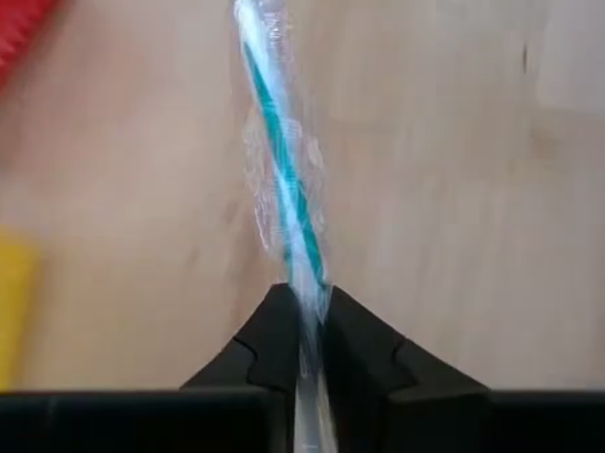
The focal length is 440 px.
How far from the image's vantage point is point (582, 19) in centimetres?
17.9

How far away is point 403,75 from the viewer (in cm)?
17.9

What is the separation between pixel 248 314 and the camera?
16.3cm

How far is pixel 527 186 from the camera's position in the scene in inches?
6.57

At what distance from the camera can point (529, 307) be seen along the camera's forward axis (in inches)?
6.23

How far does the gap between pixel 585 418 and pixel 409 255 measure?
129 millimetres

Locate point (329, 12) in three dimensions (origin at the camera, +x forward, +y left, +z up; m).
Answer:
(0.186, -0.011, 0.091)

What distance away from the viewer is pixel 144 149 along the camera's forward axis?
0.586ft

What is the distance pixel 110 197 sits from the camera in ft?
0.574

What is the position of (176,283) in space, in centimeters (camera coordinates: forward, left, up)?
(16.6, 5.0, -2.2)

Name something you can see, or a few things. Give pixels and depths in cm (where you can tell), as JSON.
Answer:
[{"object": "wrapped toothbrush", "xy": [302, 286], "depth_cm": 10.1}, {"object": "pale toothbrush", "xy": [278, 148]}]

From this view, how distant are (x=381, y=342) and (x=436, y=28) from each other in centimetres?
15.2

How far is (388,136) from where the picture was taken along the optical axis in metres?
0.174

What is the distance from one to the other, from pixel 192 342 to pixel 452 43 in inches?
6.18

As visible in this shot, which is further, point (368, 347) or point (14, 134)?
point (14, 134)

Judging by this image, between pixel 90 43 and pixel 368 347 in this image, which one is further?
pixel 90 43

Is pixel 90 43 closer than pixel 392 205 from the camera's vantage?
No

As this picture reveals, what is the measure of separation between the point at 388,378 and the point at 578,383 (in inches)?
4.93
